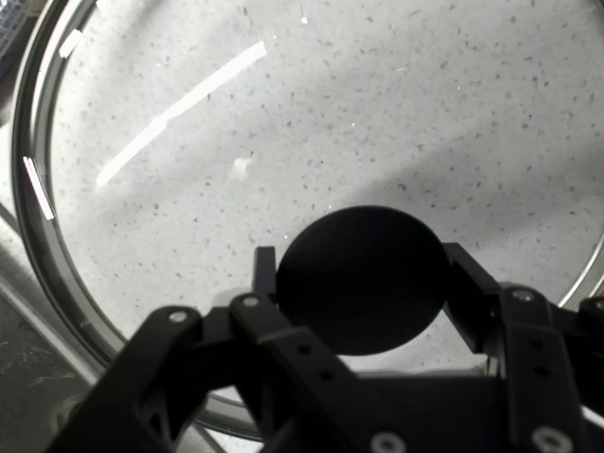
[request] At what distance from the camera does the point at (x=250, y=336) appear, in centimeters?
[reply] ~10.6cm
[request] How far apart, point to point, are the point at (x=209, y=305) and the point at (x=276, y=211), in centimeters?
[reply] ~7.1cm
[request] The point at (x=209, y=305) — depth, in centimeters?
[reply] ~26.0cm
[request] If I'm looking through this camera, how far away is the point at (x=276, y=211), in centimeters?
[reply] ~23.3cm
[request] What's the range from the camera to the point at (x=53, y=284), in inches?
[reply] ~8.0in
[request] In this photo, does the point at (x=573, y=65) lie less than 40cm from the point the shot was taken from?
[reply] Yes
